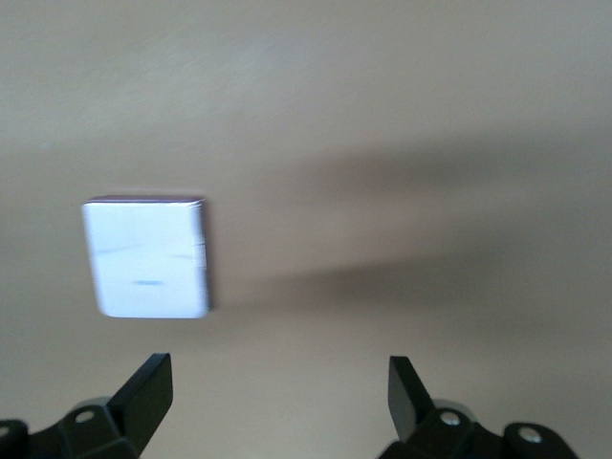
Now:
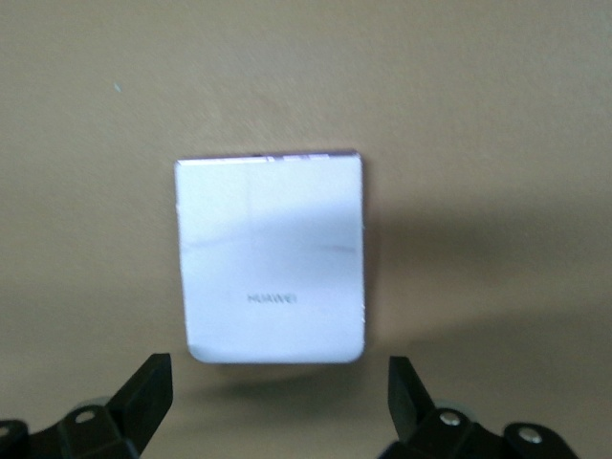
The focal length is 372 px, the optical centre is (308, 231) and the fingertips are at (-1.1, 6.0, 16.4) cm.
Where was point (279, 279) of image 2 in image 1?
[151, 273]
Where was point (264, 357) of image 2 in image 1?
[146, 315]
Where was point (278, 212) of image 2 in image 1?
[149, 235]
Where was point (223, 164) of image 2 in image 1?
[113, 206]
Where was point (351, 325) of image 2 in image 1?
[193, 298]
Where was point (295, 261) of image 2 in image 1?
[160, 263]
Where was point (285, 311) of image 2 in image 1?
[156, 290]
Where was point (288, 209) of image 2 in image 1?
[154, 233]
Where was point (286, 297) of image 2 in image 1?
[156, 283]
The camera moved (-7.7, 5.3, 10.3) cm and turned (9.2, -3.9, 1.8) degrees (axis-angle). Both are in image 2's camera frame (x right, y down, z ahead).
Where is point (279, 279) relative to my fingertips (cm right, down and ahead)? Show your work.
Match in image 1: (151, 273)
Lens distortion: small
Without the rotation = (151, 273) rotated by (-9.2, 3.9, -1.8) degrees = (178, 338)
Shift in x = 178 - 279 = -101 px
Pixels from centre = 178 - 308 = -130 px
Depth = (focal length * move right - pixels from centre * move ahead) / shift = (372 * (-7.7) - (-130) * 10.3) / (-101) = (-2864.4 - (-1339)) / (-101) = -1525.4 / (-101) = 15.1 cm
Right of the camera = (x - centre x) * depth / focal length = (279 - 308) * 15.1 / 372 = -1.2 cm
Down from the camera = (y - centre y) * depth / focal length = (279 - 231) * 15.1 / 372 = 1.9 cm
Offset = (right, down, depth) - fingertips = (-1.2, 1.9, 15.1) - (-1.1, 6.0, 16.4) = (-0.1, -4.1, -1.3) cm
Is that point where the fingertips would close? no
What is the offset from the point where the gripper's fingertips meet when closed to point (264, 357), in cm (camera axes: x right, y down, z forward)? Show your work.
Match in image 1: (146, 315)
Lens distortion: small
Without the rotation = (146, 315) rotated by (-9.2, 3.9, -1.8) degrees = (172, 382)
Shift in x = 172 - 264 = -92 px
Pixels from centre = 172 - 308 = -136 px
Depth = (focal length * move right - pixels from centre * move ahead) / shift = (372 * (-7.7) - (-136) * 10.3) / (-92) = (-2864.4 - (-1400.8)) / (-92) = -1463.6 / (-92) = 15.9 cm
Right of the camera = (x - centre x) * depth / focal length = (264 - 308) * 15.9 / 372 = -1.9 cm
Down from the camera = (y - centre y) * depth / focal length = (357 - 231) * 15.9 / 372 = 5.4 cm
Offset = (right, down, depth) - fingertips = (-1.9, 5.4, 15.9) - (-1.1, 6.0, 16.4) = (-0.8, -0.6, -0.5) cm
Is that point where the fingertips would close? yes
